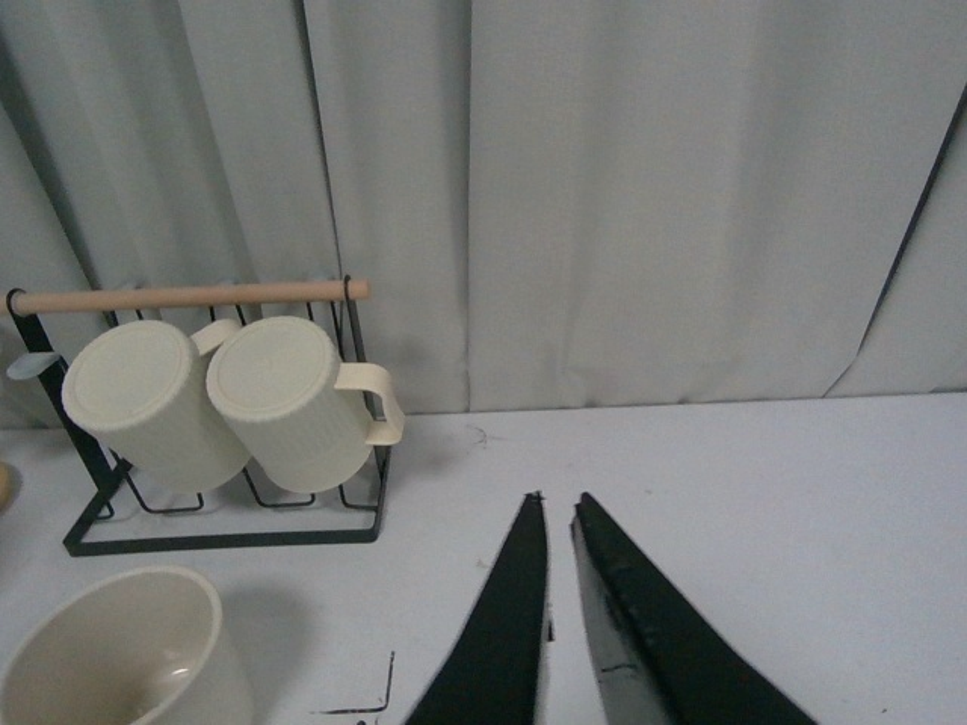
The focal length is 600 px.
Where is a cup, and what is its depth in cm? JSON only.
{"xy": [283, 391], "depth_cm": 33.6}
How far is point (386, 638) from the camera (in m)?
0.374
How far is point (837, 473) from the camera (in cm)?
48.6
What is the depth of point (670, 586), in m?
0.075
